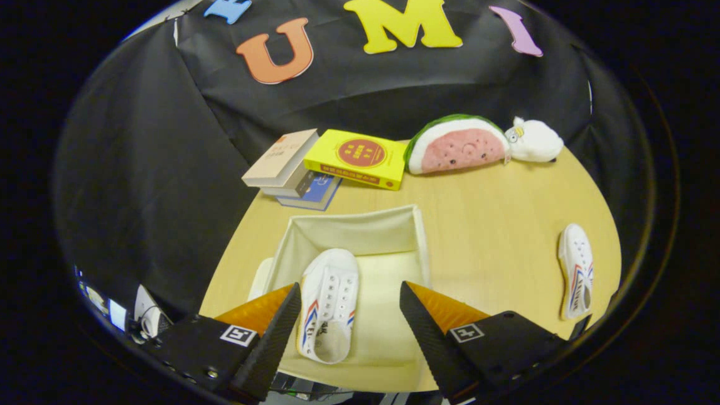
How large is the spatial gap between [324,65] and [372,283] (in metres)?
0.786

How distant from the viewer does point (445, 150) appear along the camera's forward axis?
0.459m

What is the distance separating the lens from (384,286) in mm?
320

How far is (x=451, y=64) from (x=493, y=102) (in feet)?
0.756

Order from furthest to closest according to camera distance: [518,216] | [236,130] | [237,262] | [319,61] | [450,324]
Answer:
[236,130] > [319,61] > [237,262] > [518,216] > [450,324]

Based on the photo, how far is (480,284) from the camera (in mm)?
282

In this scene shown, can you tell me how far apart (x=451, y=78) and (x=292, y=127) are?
672 millimetres

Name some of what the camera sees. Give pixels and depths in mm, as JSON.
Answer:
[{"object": "table", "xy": [486, 219], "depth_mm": 380}, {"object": "box", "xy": [419, 244], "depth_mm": 220}]

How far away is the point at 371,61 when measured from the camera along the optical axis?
1.778 feet

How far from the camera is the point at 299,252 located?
304mm

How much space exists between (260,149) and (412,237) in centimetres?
86.5

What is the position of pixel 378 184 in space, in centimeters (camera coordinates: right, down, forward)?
(4.8, -5.1, 50.9)

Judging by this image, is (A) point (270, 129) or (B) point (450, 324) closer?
(B) point (450, 324)

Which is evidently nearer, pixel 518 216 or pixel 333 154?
pixel 518 216

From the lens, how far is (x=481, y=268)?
0.998 feet

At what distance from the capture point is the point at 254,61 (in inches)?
21.14

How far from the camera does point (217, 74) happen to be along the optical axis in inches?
21.44

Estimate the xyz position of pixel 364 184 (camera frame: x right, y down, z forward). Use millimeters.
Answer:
(12, -56, 560)
